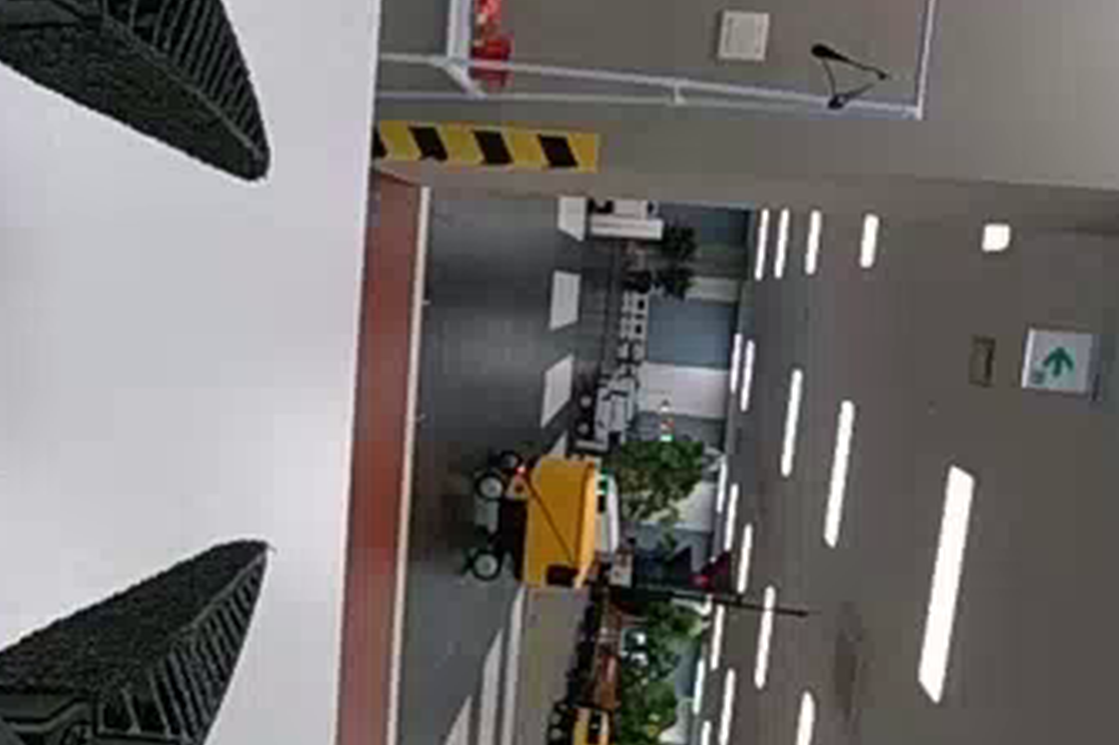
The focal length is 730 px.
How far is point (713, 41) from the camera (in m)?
1.938
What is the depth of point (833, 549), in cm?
628.5
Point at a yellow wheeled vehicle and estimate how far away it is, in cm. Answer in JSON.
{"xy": [542, 492], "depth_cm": 440.0}
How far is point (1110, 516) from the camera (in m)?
2.575
